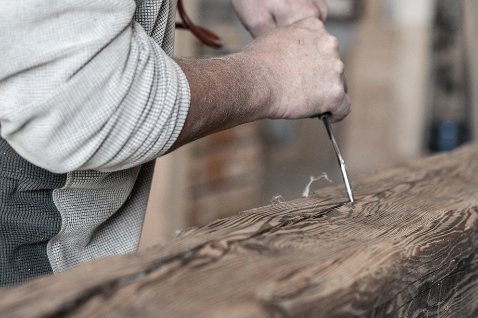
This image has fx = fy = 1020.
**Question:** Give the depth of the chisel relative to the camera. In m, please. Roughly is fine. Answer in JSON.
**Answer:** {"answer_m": 1.03}

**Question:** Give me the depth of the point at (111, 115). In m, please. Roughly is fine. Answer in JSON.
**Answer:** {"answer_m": 0.76}

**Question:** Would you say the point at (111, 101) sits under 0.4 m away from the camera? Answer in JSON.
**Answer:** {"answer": false}

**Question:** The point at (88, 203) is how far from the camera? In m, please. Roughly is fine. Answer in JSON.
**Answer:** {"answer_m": 0.89}

